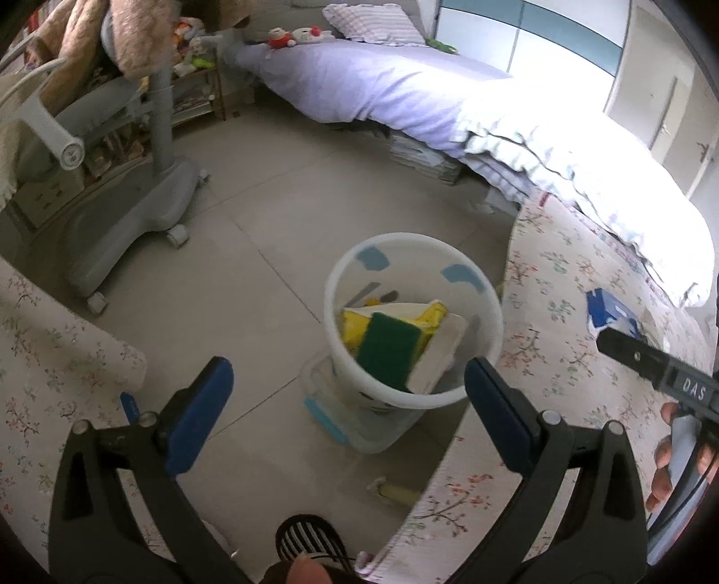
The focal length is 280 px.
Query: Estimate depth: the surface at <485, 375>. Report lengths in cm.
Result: 8.9
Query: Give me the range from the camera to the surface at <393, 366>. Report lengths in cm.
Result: 27.3
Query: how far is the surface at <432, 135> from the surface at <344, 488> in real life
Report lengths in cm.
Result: 80.3
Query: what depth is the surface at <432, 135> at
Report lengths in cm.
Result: 61.6
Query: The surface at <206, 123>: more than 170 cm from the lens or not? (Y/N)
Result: N
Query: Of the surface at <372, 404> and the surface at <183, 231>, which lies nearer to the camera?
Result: surface at <372, 404>
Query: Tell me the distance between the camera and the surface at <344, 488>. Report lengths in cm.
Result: 38.3
